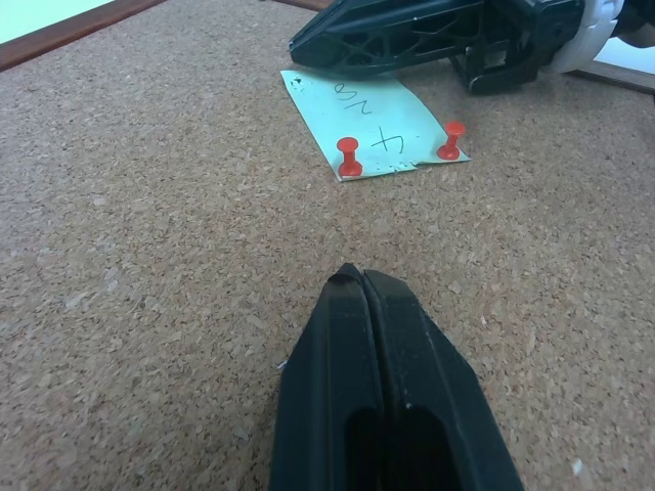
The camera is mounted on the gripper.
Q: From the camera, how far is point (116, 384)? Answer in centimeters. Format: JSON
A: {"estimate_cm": 8.7}
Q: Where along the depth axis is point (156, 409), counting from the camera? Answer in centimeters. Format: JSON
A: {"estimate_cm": 8.4}
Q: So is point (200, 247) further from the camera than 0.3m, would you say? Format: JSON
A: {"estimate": false}
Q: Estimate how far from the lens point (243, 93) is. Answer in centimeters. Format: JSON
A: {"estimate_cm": 16.7}
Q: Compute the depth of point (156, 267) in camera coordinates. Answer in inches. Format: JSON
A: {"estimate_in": 4.2}
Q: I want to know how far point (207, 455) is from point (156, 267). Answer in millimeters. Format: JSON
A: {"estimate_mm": 51}
